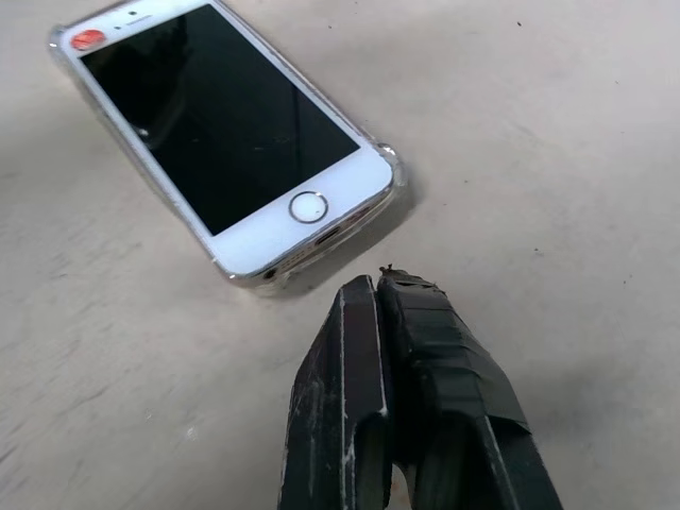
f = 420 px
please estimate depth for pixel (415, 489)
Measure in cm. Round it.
7 centimetres
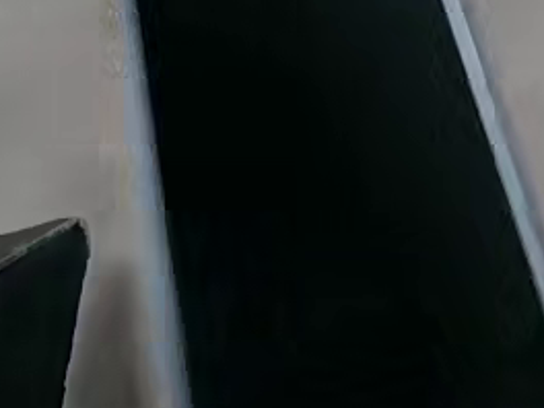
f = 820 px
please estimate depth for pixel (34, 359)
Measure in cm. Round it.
8 centimetres
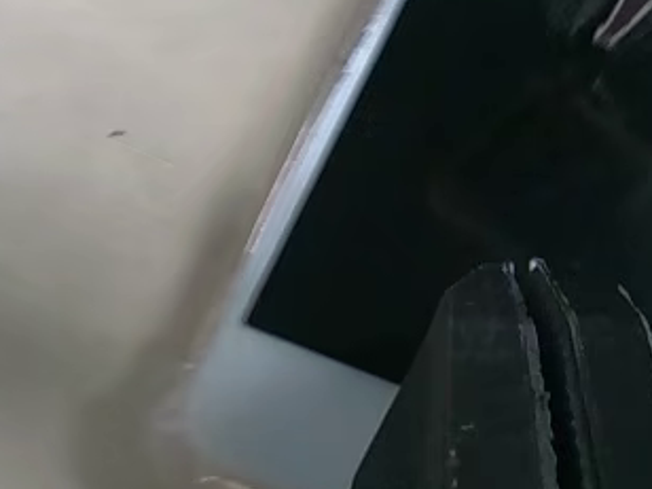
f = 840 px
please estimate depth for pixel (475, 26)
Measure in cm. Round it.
12 centimetres
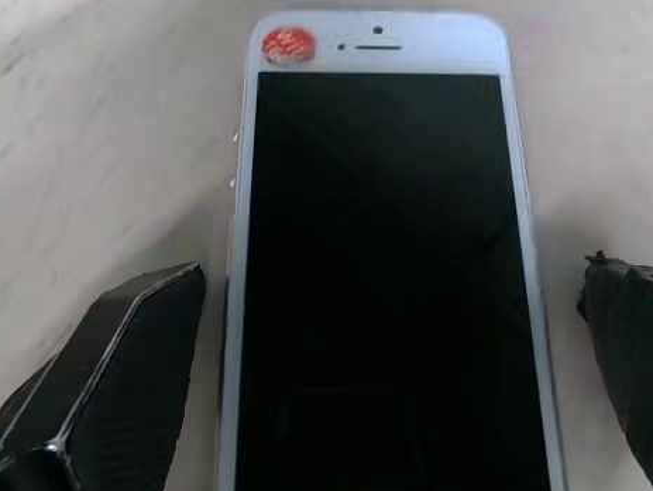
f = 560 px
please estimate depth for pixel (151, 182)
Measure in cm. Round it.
11 centimetres
